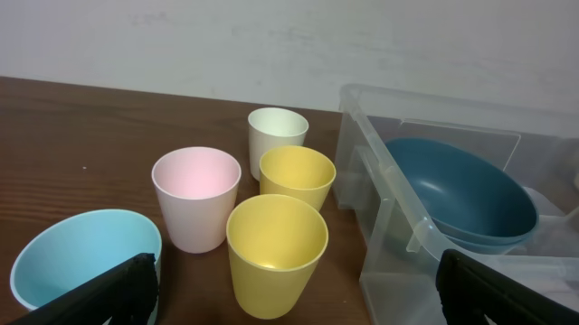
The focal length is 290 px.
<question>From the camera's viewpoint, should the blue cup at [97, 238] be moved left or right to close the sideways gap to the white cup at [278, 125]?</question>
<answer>right</answer>
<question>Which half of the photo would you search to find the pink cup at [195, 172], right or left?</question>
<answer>left</answer>
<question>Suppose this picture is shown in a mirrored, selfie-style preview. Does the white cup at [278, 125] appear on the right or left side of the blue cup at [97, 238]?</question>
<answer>left</answer>
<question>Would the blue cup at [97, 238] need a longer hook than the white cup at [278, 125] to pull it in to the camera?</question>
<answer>no</answer>
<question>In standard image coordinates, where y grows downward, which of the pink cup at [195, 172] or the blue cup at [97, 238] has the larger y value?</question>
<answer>the blue cup</answer>
